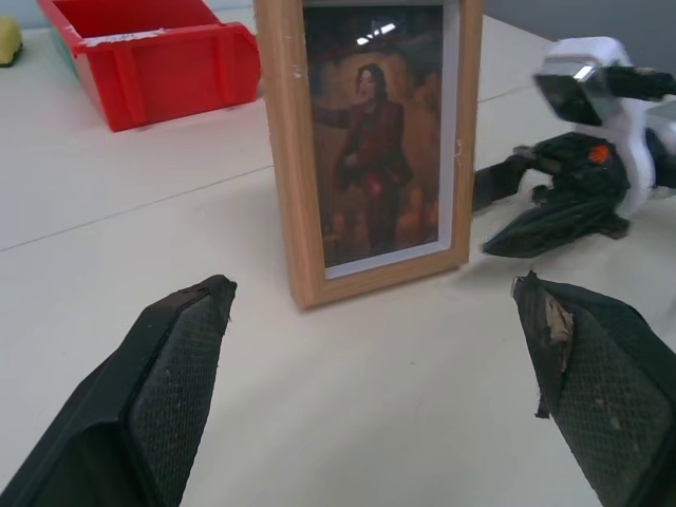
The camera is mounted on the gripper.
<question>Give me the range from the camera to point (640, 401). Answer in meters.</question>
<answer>approx. 0.061 m</answer>
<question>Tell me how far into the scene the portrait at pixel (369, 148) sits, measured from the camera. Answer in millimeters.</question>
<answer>approx. 227 mm</answer>
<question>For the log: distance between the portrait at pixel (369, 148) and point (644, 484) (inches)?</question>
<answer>approx. 7.6 in</answer>
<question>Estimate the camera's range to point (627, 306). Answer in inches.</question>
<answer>approx. 2.9 in</answer>
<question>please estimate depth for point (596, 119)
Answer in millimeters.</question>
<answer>approx. 245 mm</answer>
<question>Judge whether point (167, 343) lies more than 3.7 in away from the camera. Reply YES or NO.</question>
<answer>NO</answer>
